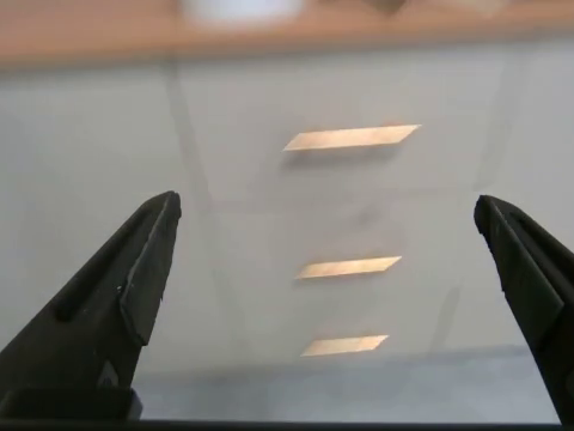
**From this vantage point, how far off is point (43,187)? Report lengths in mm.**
Roughly 532 mm

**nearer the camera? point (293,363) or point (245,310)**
Point (245,310)

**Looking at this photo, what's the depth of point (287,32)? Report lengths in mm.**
Roughly 441 mm

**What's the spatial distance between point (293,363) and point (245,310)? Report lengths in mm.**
Roughly 207 mm

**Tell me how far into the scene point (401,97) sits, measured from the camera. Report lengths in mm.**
Roughly 487 mm

